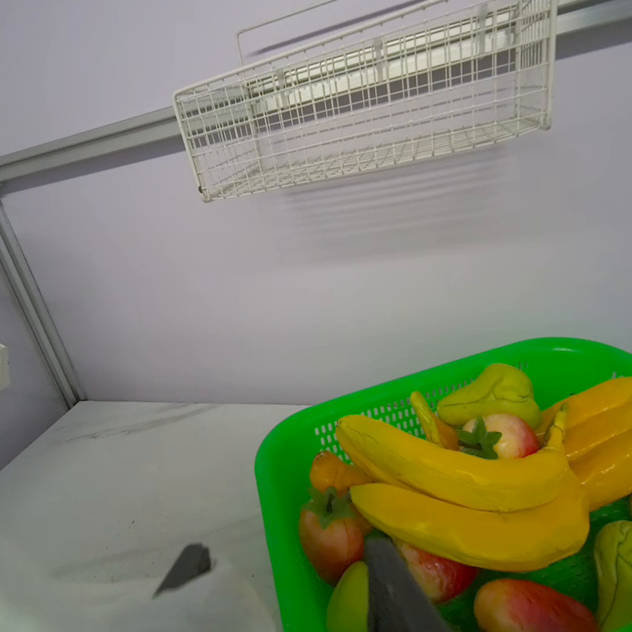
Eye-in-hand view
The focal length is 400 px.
In the camera image, does the red apple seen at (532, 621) fail to be on the gripper's left?
A: no
B: yes
B
Is the red apple neither right of the centre nor in the exact middle of the photo?
A: yes
B: no
B
